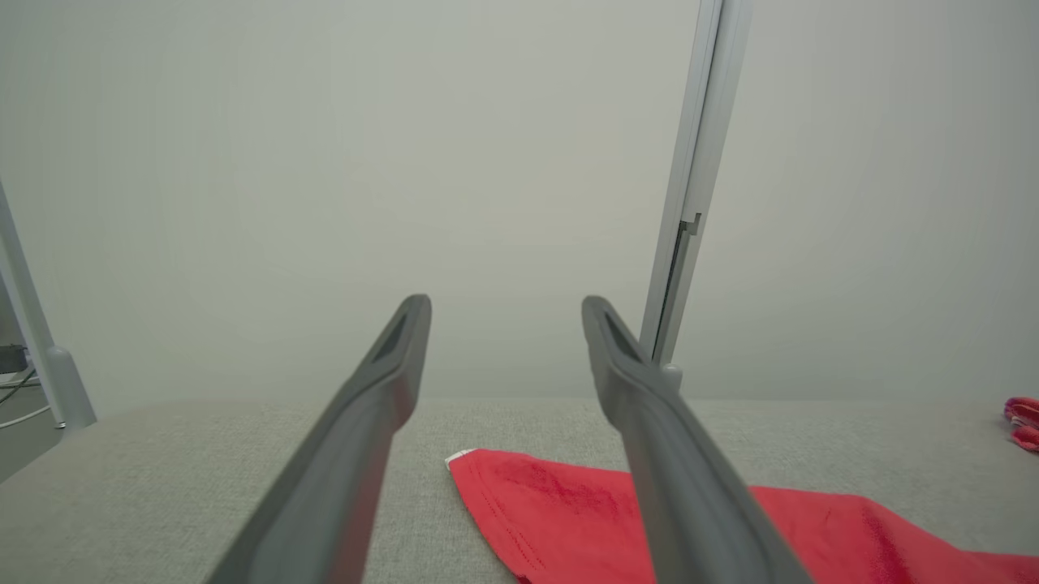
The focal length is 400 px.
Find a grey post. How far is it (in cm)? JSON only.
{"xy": [698, 163], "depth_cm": 57.6}
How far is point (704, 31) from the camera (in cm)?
51.4
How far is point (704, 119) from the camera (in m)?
0.556
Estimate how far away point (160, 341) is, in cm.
64.2
